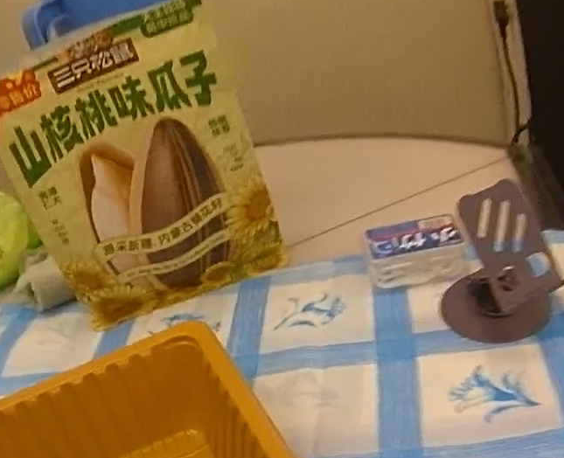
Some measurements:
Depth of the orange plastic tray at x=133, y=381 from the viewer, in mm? Approx. 411 mm
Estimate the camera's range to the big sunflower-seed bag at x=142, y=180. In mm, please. Approx. 523 mm
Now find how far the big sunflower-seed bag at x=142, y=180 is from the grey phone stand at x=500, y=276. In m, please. Approx. 0.287 m
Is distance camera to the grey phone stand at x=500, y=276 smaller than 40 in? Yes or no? Yes
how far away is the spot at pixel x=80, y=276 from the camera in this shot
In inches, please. Approx. 21.2 in
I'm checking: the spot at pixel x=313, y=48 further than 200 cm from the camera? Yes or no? No
